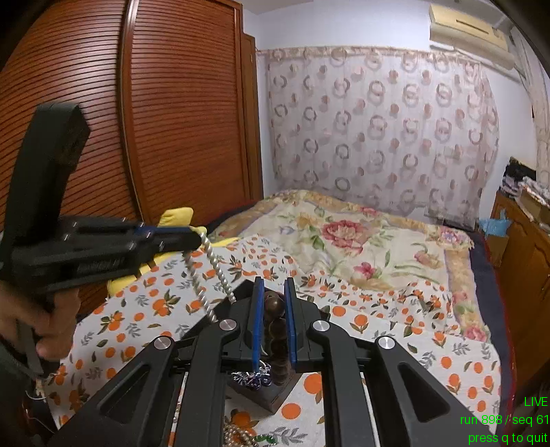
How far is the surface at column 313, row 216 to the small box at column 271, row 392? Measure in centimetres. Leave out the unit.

107

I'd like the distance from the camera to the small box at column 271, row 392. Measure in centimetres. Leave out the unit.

19

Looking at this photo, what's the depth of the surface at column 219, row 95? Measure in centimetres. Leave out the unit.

94

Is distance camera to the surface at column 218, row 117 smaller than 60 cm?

no

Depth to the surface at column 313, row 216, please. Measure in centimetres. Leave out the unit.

120

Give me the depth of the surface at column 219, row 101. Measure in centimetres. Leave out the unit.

95

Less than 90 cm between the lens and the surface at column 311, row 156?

no

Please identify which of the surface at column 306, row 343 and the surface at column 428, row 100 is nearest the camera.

surface at column 306, row 343

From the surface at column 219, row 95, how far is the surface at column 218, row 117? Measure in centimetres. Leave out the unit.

13

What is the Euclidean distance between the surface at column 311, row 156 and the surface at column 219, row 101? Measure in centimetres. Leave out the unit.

124

